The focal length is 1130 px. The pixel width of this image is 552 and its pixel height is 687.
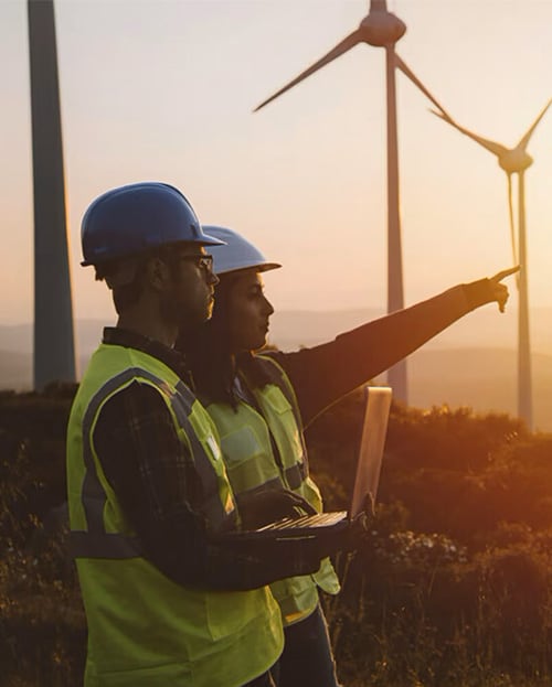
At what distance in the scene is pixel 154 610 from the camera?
8.02 ft

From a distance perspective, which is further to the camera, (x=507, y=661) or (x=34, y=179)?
(x=34, y=179)

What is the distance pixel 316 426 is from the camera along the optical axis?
15.5 m

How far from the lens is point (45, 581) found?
27.2 ft

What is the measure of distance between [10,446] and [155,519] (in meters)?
12.1

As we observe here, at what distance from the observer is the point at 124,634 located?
2.48 meters

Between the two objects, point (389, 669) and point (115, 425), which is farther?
point (389, 669)

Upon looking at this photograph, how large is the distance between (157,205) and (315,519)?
2.79 feet

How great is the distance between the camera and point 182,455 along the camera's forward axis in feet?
7.70

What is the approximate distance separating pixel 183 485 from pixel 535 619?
528cm

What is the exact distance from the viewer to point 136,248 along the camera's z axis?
8.58 feet

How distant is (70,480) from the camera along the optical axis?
254 cm

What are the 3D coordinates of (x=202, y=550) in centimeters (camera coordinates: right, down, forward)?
(-15, 43, 233)

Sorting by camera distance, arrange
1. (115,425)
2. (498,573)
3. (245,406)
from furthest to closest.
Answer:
(498,573) > (245,406) > (115,425)

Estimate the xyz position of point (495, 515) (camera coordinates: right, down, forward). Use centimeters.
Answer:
(209, 164, 1079)

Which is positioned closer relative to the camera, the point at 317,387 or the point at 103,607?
the point at 103,607

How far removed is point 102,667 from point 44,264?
808 inches

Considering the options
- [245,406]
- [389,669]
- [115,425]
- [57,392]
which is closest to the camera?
[115,425]

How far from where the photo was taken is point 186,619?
2461mm

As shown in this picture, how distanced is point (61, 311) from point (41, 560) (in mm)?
14180

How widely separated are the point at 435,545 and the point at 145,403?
6.92 m

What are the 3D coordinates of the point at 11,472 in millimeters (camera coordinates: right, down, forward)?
(-2740, 1338, 11742)

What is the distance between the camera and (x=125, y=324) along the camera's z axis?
2.61 meters
